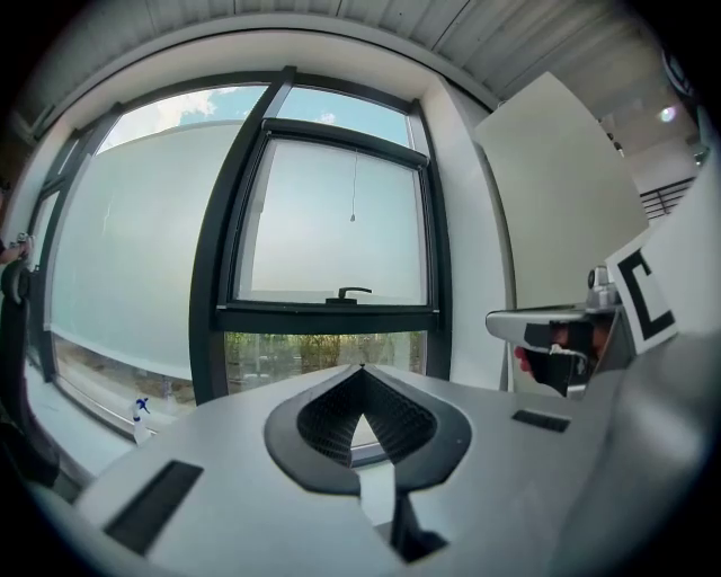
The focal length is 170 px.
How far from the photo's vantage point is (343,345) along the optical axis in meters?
0.667

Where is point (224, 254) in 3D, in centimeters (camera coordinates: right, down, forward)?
(-44.6, -10.5, 46.2)

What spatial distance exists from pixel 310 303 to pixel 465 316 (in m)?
0.598

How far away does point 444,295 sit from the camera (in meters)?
0.689

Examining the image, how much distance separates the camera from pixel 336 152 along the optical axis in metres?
0.713

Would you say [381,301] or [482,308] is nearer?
[482,308]

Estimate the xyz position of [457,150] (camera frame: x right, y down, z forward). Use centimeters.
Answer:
(45.7, -64.6, 61.4)

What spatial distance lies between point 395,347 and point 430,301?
263 mm

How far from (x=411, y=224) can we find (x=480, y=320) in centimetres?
53.5

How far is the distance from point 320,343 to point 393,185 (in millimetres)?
829

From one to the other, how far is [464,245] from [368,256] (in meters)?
0.406

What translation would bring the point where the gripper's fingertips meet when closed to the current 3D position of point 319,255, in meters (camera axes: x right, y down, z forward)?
(-0.170, -0.174, 0.528)

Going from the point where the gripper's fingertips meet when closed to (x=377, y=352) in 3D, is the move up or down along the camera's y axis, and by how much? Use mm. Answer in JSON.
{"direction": "down", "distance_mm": 236}

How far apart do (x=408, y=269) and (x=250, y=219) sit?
69.6 centimetres

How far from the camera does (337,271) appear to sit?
2.142ft

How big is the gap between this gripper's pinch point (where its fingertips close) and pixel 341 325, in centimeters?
48.2

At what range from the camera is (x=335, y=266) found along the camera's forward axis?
652 millimetres

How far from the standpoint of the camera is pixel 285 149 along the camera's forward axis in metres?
0.631

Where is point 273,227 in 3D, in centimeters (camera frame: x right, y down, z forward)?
(-34.0, -22.9, 59.2)

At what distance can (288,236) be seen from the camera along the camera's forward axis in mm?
608

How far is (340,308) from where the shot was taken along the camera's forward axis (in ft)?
1.902

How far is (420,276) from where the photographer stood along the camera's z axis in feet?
2.532

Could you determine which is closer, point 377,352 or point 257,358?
point 257,358

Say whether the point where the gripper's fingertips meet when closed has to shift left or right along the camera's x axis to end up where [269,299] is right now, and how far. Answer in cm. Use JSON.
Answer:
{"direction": "left", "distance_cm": 33.7}
